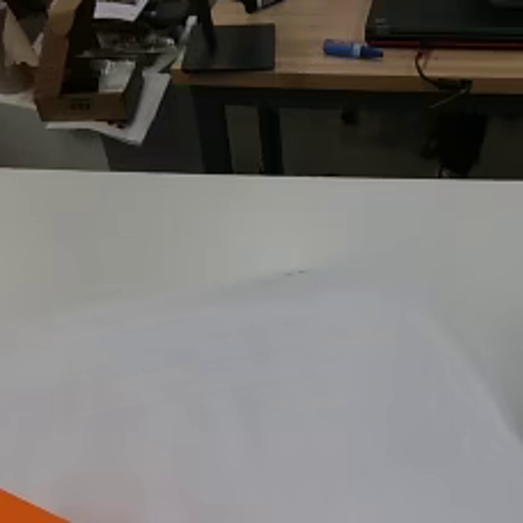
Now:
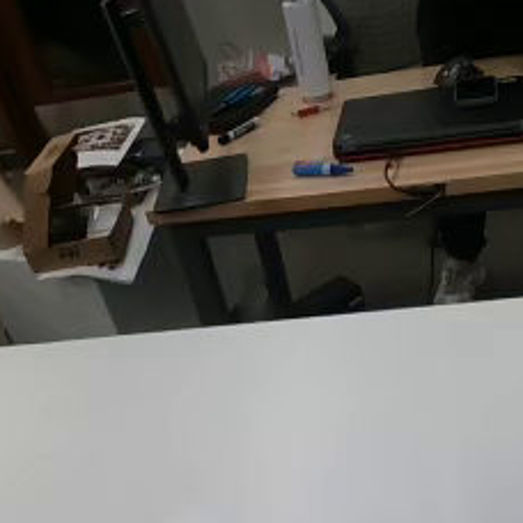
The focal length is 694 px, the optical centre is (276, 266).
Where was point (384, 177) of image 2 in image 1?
[414, 66]
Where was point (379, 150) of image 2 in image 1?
[411, 38]
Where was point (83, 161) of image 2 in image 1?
[100, 11]
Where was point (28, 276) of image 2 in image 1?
[35, 124]
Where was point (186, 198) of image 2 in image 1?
[214, 60]
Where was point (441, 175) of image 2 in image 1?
[468, 72]
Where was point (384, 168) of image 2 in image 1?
[415, 57]
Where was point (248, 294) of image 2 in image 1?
hidden
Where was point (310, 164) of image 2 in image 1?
[340, 43]
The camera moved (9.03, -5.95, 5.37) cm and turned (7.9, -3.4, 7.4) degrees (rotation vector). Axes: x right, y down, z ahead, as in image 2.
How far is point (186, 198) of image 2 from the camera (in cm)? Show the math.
Match in image 1: (214, 60)
Lens distortion: small
Corrected for the turn = (214, 60) rotated by (-7.9, 3.4, -7.4) degrees = (237, 168)
Shift in x = 237 - 186 = 51 px
Pixels from centre = 237 - 276 = -39 px
Depth = (focal length · move right - pixels from centre · move ahead) / shift = (694 · 9.03 - (-39) · 5.37) / 51 = (6266.82 - (-209.43)) / 51 = 6476.25 / 51 = 127.0 cm
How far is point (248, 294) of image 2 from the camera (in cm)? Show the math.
Match in image 1: hidden, so can't triangulate
Depth by eye ≈ 226.4 cm
